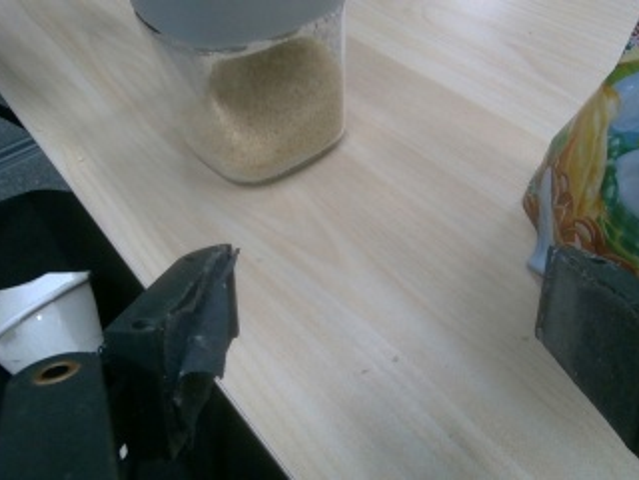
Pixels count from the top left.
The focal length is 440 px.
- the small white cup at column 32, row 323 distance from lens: 8.6 inches
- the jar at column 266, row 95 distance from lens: 6.8 inches
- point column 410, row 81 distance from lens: 10.0 inches
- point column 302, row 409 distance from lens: 5.6 inches
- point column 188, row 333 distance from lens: 3.1 inches
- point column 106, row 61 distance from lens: 11.2 inches
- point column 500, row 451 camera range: 5.1 inches
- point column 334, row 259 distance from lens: 7.0 inches
